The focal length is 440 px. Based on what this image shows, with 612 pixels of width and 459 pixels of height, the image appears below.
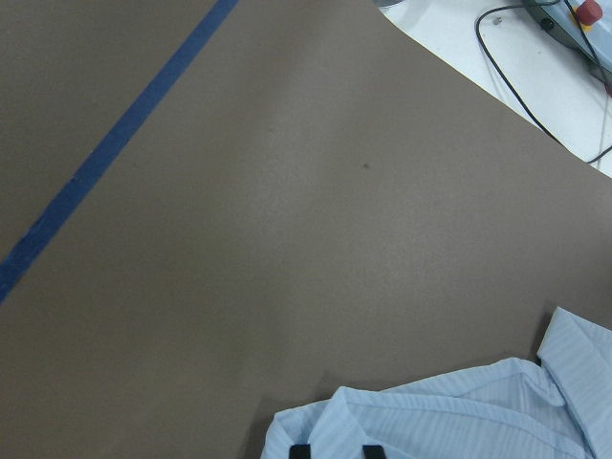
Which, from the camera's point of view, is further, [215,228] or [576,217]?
[576,217]

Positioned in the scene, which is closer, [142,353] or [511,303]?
[142,353]

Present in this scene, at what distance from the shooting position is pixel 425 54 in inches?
12.54

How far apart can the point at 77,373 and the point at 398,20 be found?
1.495 feet

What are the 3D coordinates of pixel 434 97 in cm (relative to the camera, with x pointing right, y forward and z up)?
(8.9, 30.9, 9.4)

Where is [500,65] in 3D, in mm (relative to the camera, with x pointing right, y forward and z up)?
(226, 518, 195)

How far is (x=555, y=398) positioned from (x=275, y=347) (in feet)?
0.58

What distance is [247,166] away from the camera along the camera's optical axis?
240mm

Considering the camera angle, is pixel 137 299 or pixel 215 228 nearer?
pixel 137 299

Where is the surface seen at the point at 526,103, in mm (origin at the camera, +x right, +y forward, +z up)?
(254, 513, 148)

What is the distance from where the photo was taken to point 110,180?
212 millimetres

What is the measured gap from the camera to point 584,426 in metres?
0.27

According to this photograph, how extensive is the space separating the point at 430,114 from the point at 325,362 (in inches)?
7.17

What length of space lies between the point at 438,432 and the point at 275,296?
111 mm

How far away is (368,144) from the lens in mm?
275

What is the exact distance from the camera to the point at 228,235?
0.736 feet

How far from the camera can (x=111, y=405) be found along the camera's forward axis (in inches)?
7.23

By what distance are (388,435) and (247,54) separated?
224 mm

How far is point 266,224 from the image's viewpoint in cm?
23.4

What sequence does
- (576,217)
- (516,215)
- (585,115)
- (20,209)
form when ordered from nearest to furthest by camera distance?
(20,209) → (516,215) → (576,217) → (585,115)

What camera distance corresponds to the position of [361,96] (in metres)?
0.28

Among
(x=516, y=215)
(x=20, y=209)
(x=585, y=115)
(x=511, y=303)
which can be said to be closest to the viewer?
(x=20, y=209)

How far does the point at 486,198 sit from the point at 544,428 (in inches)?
5.66
